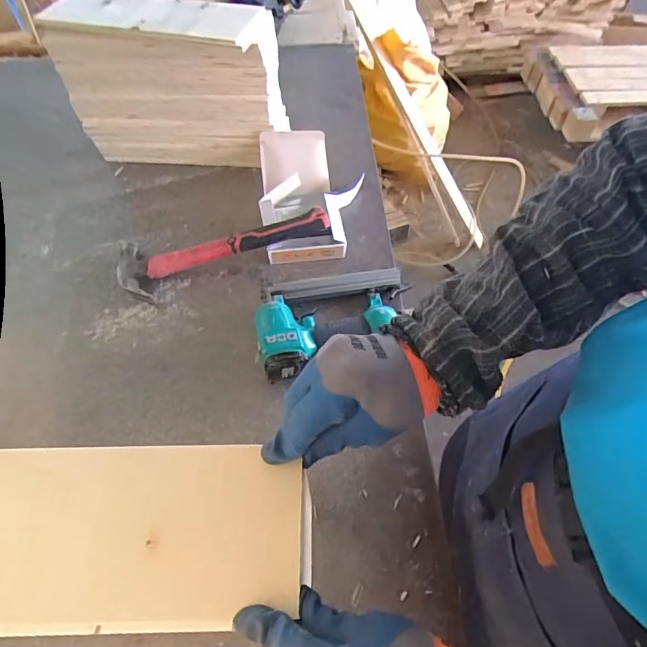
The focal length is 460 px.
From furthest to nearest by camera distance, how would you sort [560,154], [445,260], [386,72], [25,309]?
[560,154]
[445,260]
[386,72]
[25,309]

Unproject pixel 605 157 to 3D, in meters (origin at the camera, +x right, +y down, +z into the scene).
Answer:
(0.209, -0.123, 0.335)

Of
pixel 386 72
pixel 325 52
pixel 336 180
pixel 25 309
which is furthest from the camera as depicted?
pixel 386 72

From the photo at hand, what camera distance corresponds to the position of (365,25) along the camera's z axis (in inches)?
67.68

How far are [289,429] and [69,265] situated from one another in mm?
603

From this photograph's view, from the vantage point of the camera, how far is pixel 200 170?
88.0 centimetres

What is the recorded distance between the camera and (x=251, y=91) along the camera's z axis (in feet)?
2.520

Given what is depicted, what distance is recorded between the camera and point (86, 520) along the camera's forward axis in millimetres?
337

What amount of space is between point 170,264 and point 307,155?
32.0 centimetres

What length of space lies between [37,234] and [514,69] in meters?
2.427

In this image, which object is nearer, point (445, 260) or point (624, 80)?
point (445, 260)

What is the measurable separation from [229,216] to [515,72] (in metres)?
2.210

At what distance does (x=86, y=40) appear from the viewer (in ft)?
2.424

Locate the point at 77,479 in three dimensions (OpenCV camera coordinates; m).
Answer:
(-0.184, 0.116, 0.349)

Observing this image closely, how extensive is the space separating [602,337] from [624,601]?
0.170m

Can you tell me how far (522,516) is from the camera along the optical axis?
0.389 metres

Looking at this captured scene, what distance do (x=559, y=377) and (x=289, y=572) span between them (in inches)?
12.48

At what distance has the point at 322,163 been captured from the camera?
0.830 metres

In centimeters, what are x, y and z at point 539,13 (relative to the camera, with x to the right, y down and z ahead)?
(108.7, -156.1, 226.3)

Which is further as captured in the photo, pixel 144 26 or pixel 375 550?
pixel 144 26

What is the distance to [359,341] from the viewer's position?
0.337 metres

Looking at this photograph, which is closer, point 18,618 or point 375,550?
point 18,618

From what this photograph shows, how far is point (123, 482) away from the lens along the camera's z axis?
0.350 metres
